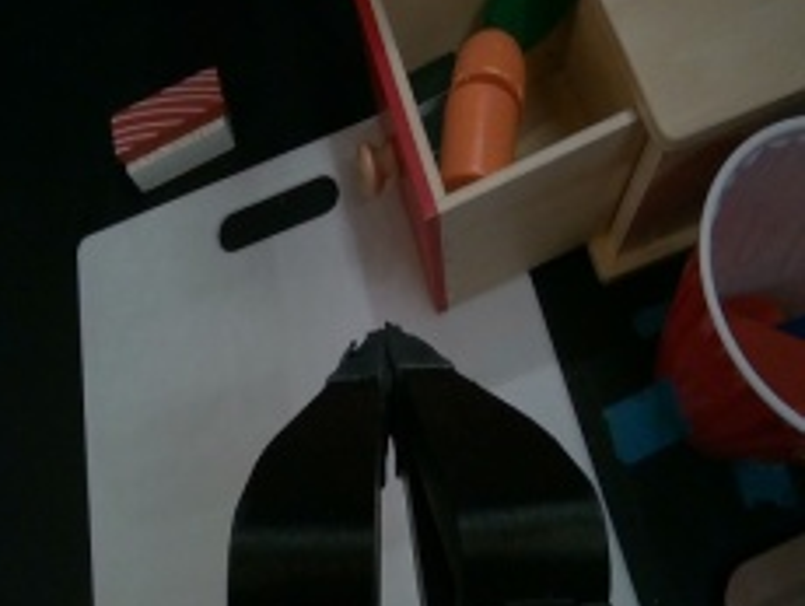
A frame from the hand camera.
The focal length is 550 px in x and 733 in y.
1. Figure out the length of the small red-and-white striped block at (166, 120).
2.9in.
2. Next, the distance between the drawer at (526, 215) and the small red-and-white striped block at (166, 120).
9.2in.
